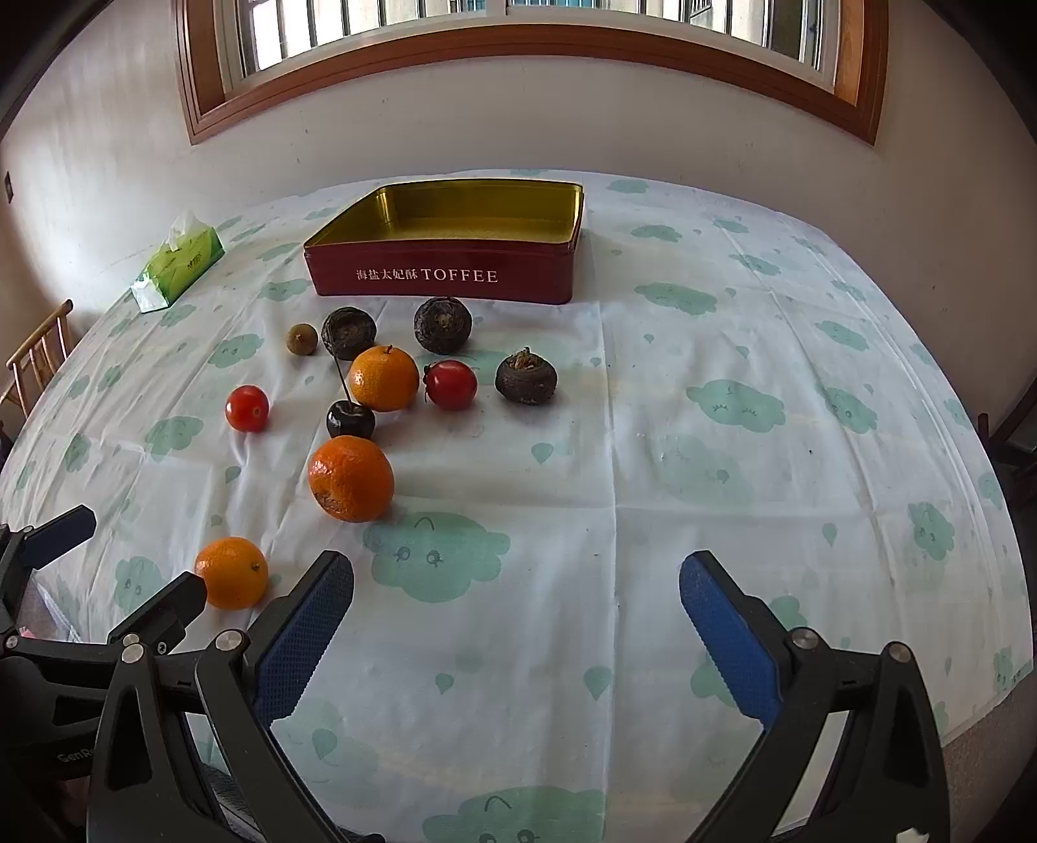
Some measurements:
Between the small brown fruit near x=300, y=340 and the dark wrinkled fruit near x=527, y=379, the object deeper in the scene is the small brown fruit.
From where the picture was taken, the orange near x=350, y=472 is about six inches away.
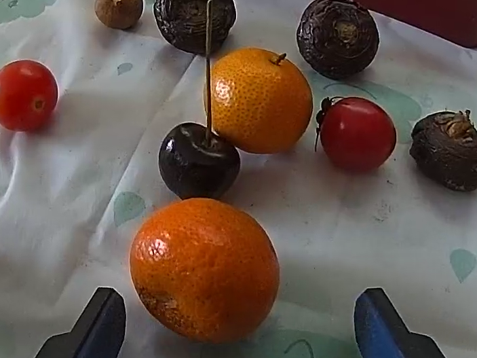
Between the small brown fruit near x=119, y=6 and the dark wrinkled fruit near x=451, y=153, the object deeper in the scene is the small brown fruit.
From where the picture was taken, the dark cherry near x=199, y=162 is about five inches away.
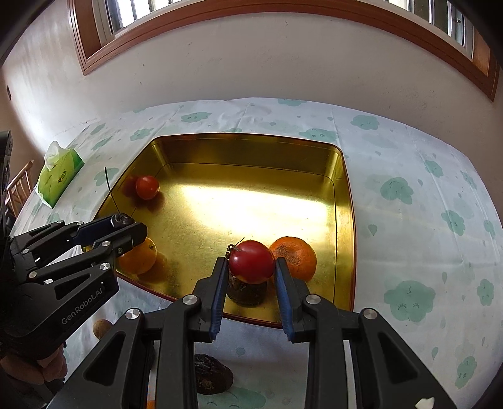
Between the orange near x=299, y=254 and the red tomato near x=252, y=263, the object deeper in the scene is the orange.
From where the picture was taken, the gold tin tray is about nine inches away.
